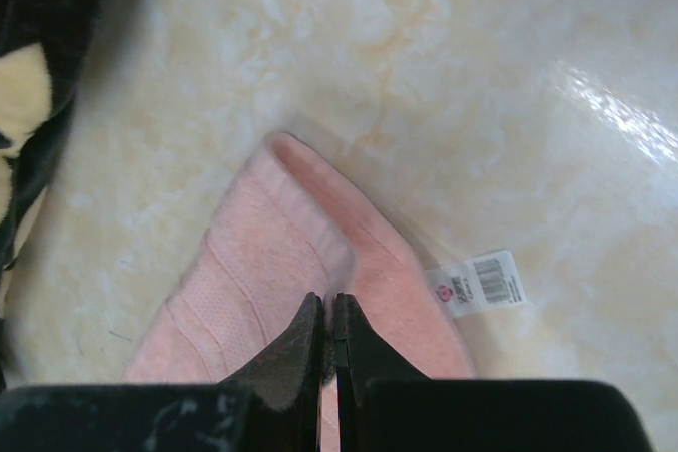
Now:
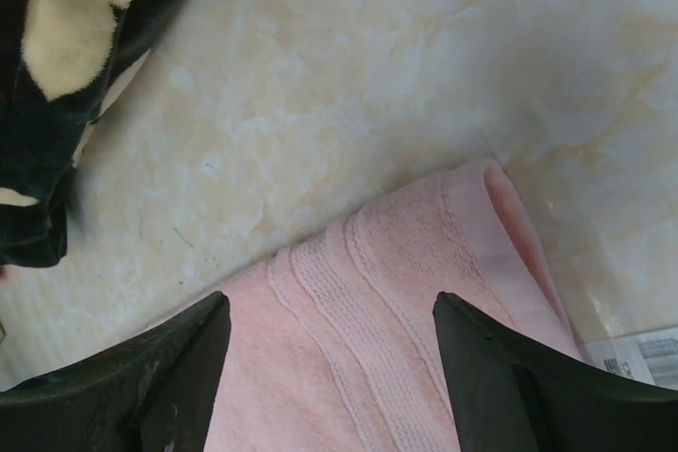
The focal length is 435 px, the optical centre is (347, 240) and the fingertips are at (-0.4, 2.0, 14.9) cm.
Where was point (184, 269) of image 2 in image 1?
[133, 360]
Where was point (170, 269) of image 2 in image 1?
[118, 370]
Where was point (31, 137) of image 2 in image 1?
out of view
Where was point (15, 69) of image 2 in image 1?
out of view
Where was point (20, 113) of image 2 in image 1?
out of view
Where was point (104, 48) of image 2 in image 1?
[6, 192]
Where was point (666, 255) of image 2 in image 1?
[451, 185]
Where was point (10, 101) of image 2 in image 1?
out of view
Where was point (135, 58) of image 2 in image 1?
[35, 196]
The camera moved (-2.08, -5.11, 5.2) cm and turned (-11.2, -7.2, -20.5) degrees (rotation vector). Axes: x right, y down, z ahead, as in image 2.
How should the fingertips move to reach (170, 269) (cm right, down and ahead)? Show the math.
Match in image 1: (118, 370)
Lens distortion: small
With the camera's turn undone = (118, 370) rotated by (11.2, 7.2, 20.5) degrees = (173, 207)
Parallax in y = 207 - 269 = -62 px
Pixels from centre = 207 - 240 = -33 px
Depth = (focal length * move down - pixels from centre * move ahead) / parallax = (435 * (-5.11) - (-33) * 5.2) / (-62) = (-2222.85 - (-171.6)) / (-62) = -2051.25 / (-62) = 33.1 cm
Right of the camera = (x - centre x) * depth / focal length = (170 - 347) * 33.1 / 435 = -13.5 cm
Down from the camera = (y - centre y) * depth / focal length = (269 - 240) * 33.1 / 435 = 2.2 cm
From the fingertips = (right, down, depth) - fingertips = (-13.5, 2.2, 33.1) - (-0.4, 2.0, 14.9) = (-13.1, 0.2, 18.2) cm
If I closed now, would that point be between the fingertips? no
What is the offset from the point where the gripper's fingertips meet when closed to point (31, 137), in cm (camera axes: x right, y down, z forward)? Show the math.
Match in image 1: out of view, so can't triangulate
Depth by eye ~ 26.8 cm
Right of the camera ~ -19.8 cm
Down from the camera ~ -6.4 cm
From the fingertips = (right, down, depth) - fingertips = (-19.8, -6.4, 26.8) - (-0.4, 2.0, 14.9) = (-19.4, -8.4, 11.9) cm
If I closed now, would that point be between the fingertips? no
